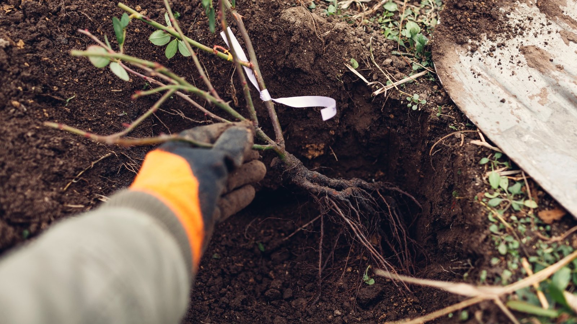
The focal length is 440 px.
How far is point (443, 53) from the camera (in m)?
0.65
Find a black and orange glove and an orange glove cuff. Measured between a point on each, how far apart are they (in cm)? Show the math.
Black and orange glove: at (203, 179), depth ~ 44.4 cm
Orange glove cuff: at (174, 193), depth ~ 42.4 cm
Offset in the image plane ~ 2.8 cm
Depth offset = 44.4 - 42.4 = 2.0 cm
Total distance = sqrt(offset in the image plane**2 + depth offset**2) = sqrt(2.8**2 + 2.0**2) = 3.4 cm
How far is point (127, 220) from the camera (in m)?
0.38
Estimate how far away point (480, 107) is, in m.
0.60
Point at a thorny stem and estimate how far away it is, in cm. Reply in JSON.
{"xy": [141, 140], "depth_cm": 42.4}
